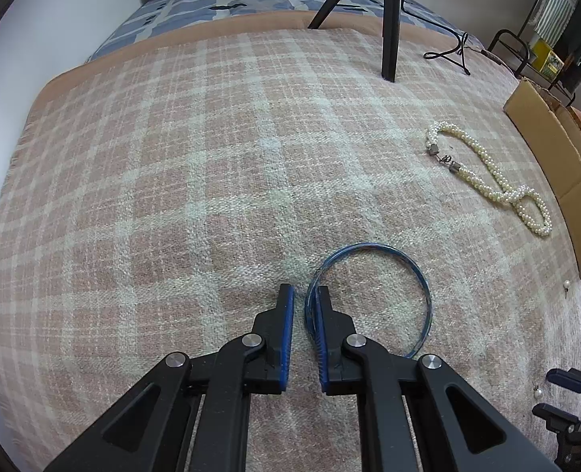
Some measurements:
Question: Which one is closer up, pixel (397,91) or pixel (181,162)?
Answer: pixel (181,162)

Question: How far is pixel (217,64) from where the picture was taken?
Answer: roughly 7.4 inches

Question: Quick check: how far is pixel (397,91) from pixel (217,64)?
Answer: roughly 6.9 inches

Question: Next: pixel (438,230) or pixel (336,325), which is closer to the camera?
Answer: pixel (336,325)

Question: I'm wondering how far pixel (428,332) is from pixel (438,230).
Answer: roughly 2.5 inches

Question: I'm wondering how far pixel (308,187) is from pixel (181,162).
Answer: roughly 3.2 inches

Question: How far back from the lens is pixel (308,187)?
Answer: roughly 5.5 inches

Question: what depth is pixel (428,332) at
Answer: roughly 4.4 inches

